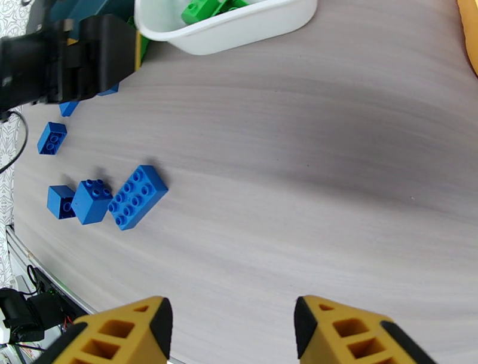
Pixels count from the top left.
For pointing at the green lego brick at [198, 10], the required shift in the wrist image is up.
For pointing at the shallow white plastic tub at [264, 19], the required shift in the wrist image is up.
Measured at the fingertips, my distance to the blue brick at [143, 188] is 6.3 inches.
The left-right offset of the green lego brick at [198, 10] with respect to the end effector is 1.5 inches to the left.
Measured left/right from the fingertips, the shallow white plastic tub at [264, 19] sits 0.7 inches to the right.
